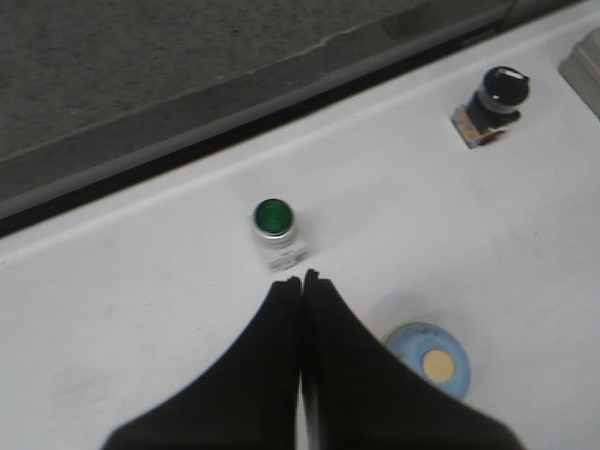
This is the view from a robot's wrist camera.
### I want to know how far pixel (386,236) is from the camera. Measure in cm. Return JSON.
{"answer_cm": 36.3}

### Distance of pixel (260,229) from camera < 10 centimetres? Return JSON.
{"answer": false}

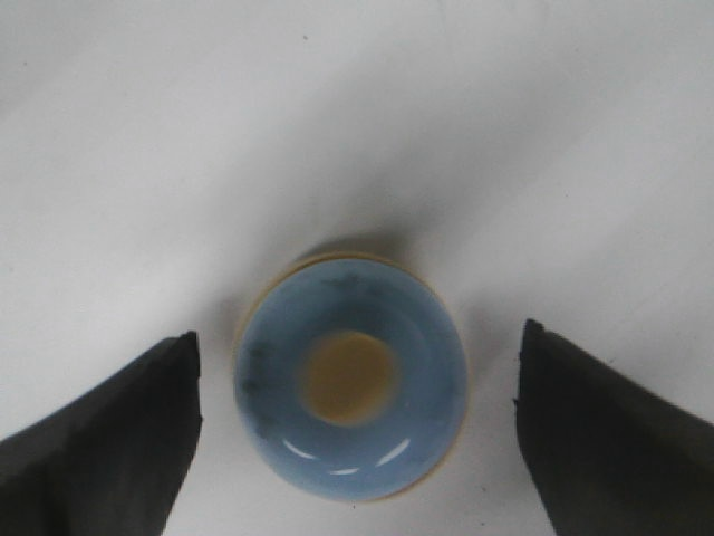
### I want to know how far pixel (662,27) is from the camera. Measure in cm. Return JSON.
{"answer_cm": 17.8}

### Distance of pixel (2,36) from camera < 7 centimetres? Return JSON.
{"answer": false}

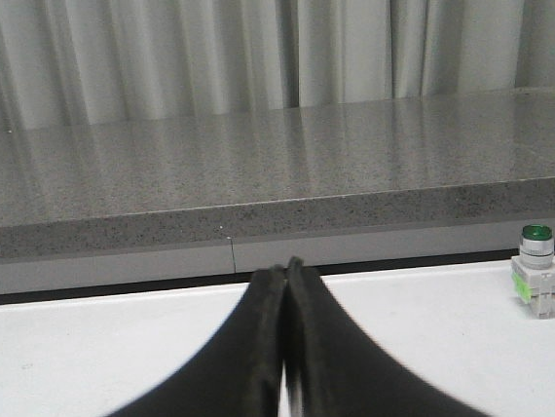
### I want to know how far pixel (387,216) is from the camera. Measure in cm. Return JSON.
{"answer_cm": 52.0}

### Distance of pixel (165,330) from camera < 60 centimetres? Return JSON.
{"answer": true}

